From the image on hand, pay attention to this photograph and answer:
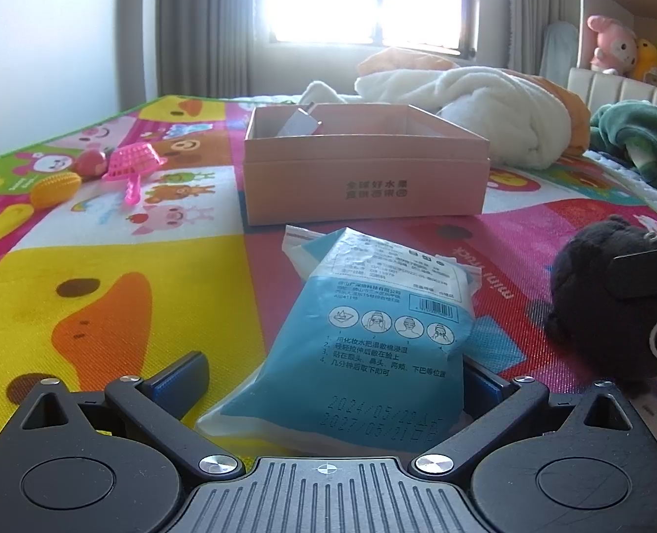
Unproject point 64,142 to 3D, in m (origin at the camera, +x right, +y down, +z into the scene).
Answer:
(-0.469, -0.222, 0.501)

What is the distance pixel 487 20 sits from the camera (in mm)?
1945

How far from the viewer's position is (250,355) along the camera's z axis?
0.498ft

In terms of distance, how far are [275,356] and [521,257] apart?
0.688ft

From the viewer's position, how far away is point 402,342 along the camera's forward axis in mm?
107

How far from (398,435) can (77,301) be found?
18.6cm

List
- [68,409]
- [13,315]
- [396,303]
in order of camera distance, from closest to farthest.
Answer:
[68,409] → [396,303] → [13,315]

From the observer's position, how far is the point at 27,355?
13.1 cm

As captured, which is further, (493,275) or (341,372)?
(493,275)

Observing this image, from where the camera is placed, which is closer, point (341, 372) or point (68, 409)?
point (68, 409)

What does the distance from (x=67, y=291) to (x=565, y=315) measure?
0.898 ft

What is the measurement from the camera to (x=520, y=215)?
31.2 cm

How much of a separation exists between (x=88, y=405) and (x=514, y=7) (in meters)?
2.860

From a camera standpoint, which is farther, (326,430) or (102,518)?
(326,430)

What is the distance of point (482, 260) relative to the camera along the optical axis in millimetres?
227

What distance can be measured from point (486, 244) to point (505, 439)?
0.677 ft

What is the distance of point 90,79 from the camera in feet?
2.629

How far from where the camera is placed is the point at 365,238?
0.144 metres

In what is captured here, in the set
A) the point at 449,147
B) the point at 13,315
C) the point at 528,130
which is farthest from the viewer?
the point at 528,130

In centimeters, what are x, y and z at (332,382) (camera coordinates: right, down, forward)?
(0.1, 3.2, 9.9)

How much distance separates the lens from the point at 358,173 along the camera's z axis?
0.866ft

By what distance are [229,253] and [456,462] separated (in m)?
0.201

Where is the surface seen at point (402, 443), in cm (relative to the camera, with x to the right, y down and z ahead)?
(2.0, 4.8, 9.1)
